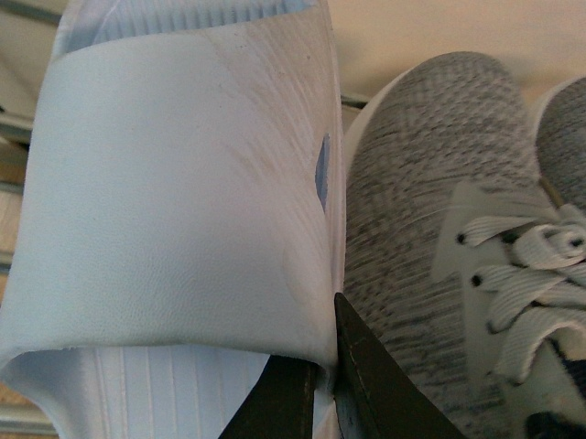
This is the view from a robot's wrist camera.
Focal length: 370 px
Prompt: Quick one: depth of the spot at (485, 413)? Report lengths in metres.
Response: 0.096

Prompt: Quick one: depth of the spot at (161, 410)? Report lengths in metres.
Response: 0.113

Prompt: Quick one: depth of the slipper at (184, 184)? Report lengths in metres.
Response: 0.073

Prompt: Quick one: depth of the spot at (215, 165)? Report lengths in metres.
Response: 0.074

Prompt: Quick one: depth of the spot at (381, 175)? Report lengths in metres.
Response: 0.146

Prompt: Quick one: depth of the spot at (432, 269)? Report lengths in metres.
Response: 0.119

